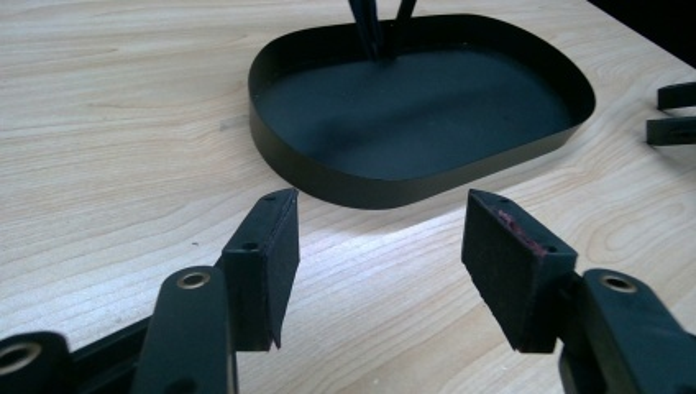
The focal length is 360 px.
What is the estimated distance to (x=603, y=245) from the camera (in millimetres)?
240

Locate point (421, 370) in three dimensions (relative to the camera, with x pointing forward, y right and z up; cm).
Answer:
(16.8, 3.4, -8.2)

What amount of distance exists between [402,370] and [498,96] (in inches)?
10.02

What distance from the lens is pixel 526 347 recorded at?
75 mm

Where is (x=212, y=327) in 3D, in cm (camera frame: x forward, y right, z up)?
(5.6, -2.1, -2.1)

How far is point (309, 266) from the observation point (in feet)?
0.618

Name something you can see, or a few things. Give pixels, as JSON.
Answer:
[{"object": "black tray", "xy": [329, 164]}]

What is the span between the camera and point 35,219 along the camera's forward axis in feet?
0.571

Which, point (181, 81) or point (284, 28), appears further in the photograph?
point (284, 28)

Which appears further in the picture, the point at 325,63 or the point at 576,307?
the point at 325,63

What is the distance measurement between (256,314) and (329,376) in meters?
0.101

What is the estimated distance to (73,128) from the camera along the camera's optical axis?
21.0 centimetres

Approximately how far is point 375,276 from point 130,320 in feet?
0.384

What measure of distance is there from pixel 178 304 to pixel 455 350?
15.4cm

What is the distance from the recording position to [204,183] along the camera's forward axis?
20.6 cm

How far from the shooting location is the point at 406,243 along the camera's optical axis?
0.685 ft

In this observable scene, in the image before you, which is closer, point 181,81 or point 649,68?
point 181,81

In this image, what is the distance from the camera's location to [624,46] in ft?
1.491
